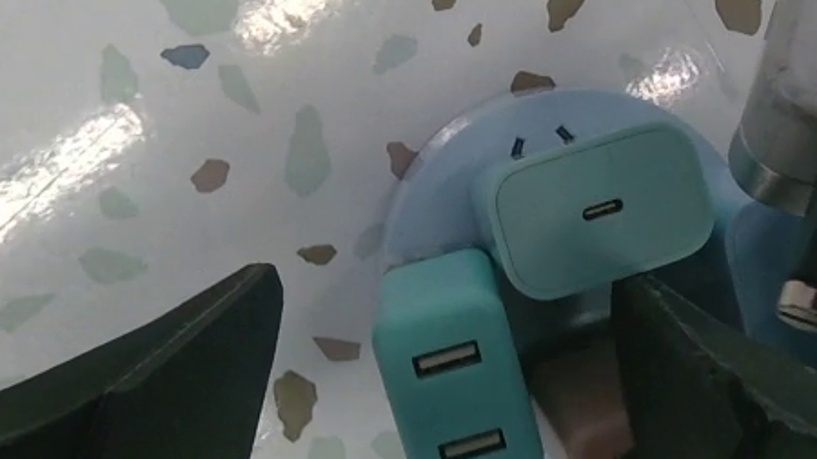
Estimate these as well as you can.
Q: If this photo were rotated 90 degrees clockwise, would the mint-green charger at 598,211 end up below or above the teal two-port charger at 456,396?
A: Below.
Q: If someone meant to list the teal two-port charger at 456,396 and the mint-green charger at 598,211 from left to right but mistakenly went right to left, which would they name first, the mint-green charger at 598,211 or the teal two-port charger at 456,396?
A: The mint-green charger.
